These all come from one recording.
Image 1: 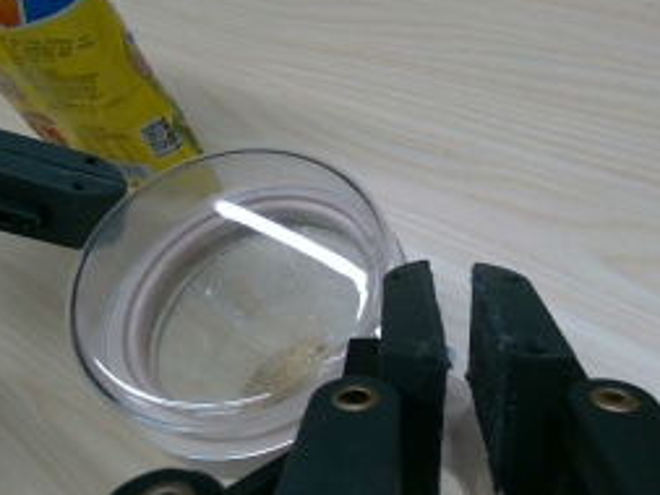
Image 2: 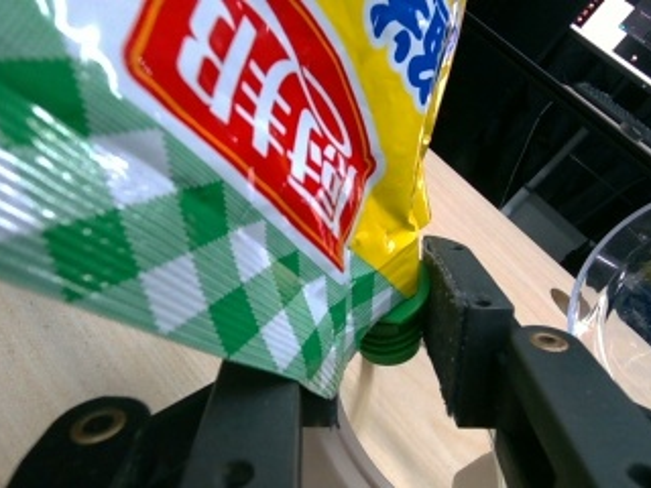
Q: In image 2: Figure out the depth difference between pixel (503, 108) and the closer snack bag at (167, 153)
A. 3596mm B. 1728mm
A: B
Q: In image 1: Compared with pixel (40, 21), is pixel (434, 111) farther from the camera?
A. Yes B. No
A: A
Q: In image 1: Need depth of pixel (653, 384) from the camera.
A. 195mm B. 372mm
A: A
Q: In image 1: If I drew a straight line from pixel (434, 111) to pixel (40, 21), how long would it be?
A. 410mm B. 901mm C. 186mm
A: C
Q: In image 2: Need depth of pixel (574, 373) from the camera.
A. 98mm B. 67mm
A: B
